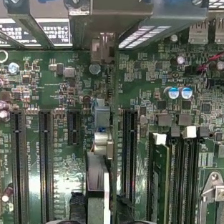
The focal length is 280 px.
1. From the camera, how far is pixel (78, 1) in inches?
3.7 in
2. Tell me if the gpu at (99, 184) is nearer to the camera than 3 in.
no
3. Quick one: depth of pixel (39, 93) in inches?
7.9 in
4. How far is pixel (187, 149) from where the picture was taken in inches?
8.5 in
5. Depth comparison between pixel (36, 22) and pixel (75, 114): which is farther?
pixel (75, 114)
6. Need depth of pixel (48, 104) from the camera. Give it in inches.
8.0 in
